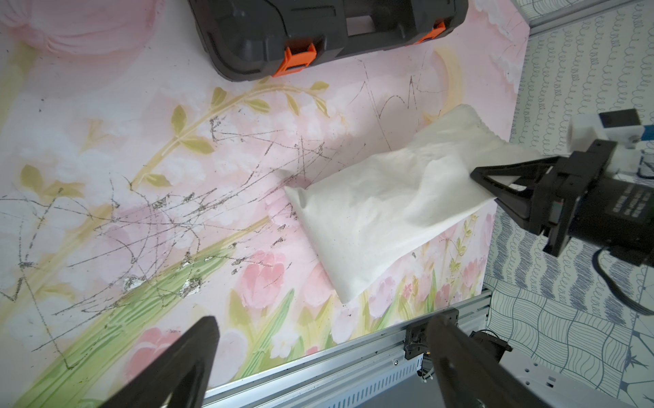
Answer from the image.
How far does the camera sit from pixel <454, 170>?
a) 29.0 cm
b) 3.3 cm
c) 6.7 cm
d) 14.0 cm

a

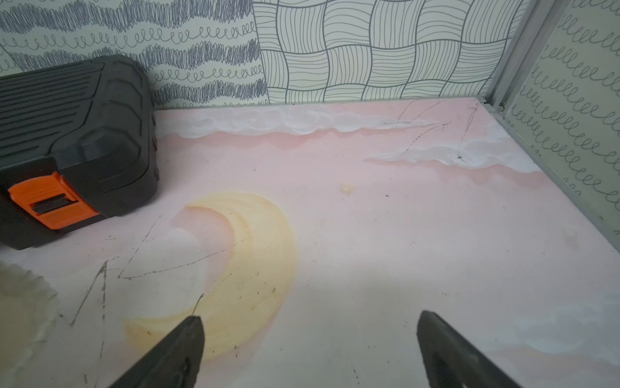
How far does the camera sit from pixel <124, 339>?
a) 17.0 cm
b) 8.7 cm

a

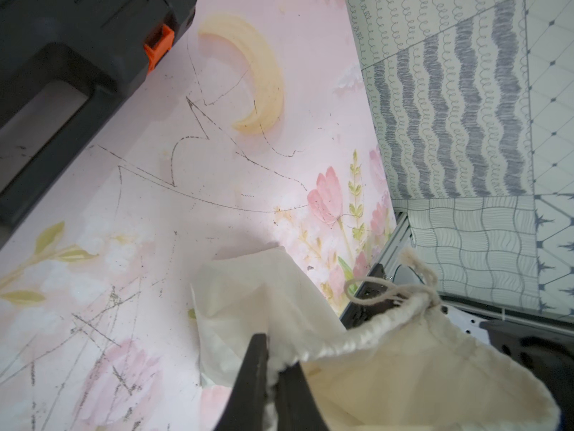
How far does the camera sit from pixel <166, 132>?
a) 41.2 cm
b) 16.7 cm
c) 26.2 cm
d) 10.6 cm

c

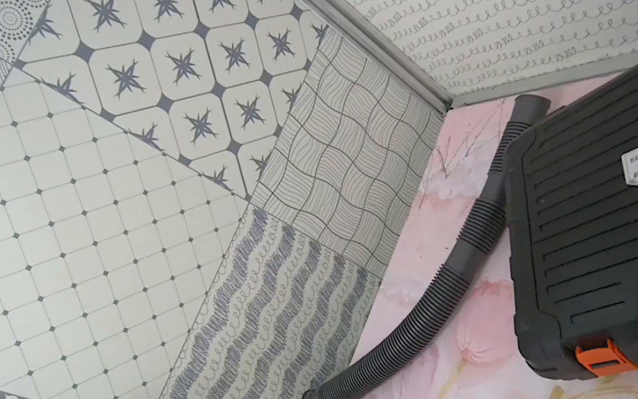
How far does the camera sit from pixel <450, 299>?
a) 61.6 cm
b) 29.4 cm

a

